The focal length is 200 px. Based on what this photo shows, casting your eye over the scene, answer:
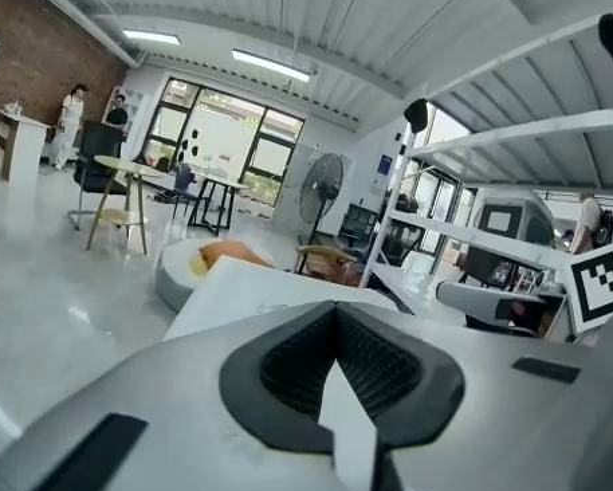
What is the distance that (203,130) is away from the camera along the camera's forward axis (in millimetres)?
3863

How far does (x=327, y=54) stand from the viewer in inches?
75.32

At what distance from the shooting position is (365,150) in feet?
13.743

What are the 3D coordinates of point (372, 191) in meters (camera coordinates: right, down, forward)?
(1.543, -1.254, 4.454)

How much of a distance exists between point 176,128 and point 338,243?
4.470 metres

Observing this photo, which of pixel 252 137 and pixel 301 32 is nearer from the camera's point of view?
pixel 301 32

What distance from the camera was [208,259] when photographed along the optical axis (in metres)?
1.448

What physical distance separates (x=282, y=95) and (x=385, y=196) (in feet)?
10.995

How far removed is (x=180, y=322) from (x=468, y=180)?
1.742 m

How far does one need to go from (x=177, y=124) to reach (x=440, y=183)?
7.106 metres

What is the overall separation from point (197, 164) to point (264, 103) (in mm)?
2028

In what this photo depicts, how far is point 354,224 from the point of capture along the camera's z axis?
4342 mm

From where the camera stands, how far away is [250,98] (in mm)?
3695

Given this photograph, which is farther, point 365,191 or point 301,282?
point 365,191

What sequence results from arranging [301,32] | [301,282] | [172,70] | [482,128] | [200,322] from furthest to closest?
[172,70] → [301,32] → [482,128] → [301,282] → [200,322]

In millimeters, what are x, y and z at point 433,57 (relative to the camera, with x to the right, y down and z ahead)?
(1411, -2066, 1376)

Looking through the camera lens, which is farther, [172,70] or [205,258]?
[172,70]

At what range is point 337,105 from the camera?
3518mm

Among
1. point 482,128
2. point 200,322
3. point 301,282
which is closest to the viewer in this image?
point 200,322

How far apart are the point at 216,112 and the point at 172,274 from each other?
4.217 metres

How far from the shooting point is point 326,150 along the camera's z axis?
13.435 feet

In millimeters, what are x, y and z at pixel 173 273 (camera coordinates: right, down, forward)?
(-852, 201, 1223)

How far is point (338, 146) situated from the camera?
409.8 centimetres
